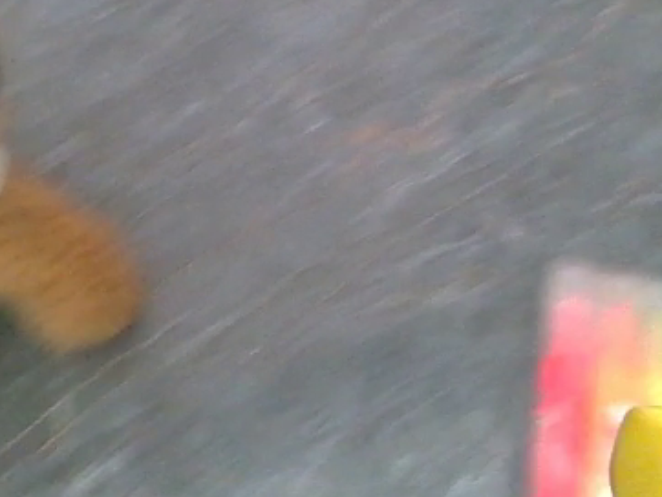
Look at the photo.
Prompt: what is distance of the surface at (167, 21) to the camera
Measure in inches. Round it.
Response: roughly 15 inches

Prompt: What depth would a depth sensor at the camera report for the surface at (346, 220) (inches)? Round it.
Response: roughly 12 inches

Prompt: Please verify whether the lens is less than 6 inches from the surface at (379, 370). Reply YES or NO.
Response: NO

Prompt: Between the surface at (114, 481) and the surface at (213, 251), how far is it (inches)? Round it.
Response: roughly 4 inches

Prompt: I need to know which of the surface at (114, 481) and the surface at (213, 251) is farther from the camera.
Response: the surface at (213, 251)

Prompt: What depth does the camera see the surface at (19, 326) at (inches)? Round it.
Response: roughly 11 inches

